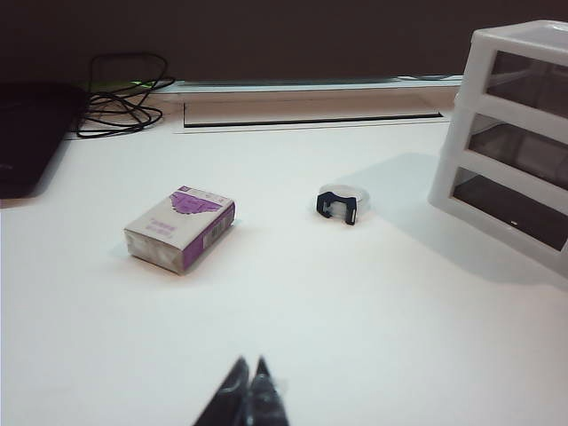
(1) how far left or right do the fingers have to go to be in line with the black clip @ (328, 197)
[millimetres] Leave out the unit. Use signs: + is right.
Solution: 41
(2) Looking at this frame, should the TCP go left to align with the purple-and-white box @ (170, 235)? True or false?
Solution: true
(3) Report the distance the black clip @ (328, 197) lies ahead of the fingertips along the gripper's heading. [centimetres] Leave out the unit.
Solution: 27.3
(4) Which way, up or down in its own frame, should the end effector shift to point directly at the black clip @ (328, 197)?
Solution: down
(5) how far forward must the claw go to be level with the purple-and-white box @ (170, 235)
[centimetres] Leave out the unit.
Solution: 19.1
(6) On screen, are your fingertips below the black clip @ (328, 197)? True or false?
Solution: true
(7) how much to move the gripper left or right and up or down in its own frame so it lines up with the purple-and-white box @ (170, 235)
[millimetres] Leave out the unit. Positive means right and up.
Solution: -83, -81
